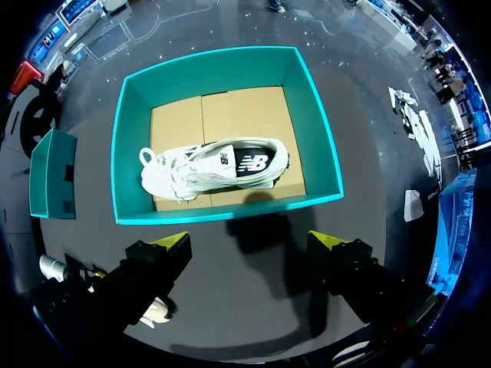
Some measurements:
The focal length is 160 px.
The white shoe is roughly 7.5 centimetres across.
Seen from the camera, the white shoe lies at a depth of 25.1 centimetres.
